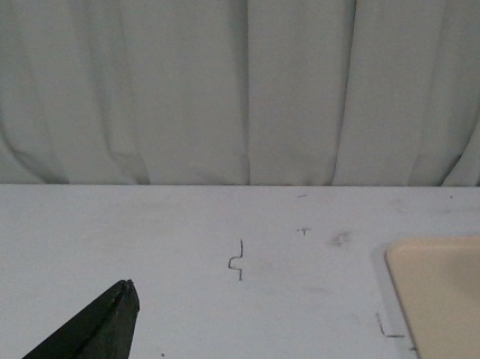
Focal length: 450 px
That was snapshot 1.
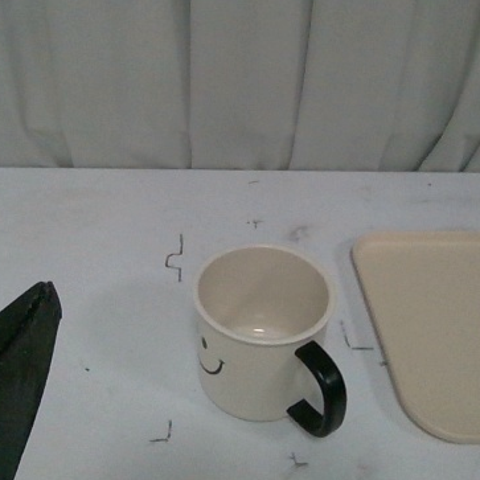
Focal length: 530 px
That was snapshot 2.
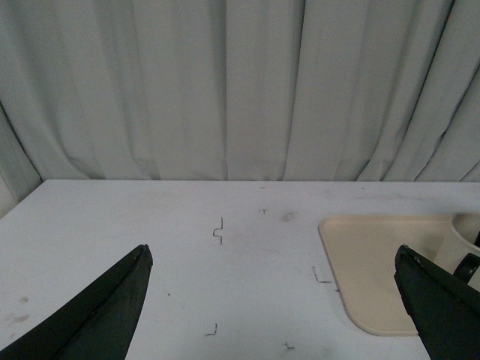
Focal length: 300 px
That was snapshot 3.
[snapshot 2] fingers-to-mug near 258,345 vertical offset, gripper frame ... down 0.172 m
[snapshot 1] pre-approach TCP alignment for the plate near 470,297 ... right 0.198 m, down 0.252 m
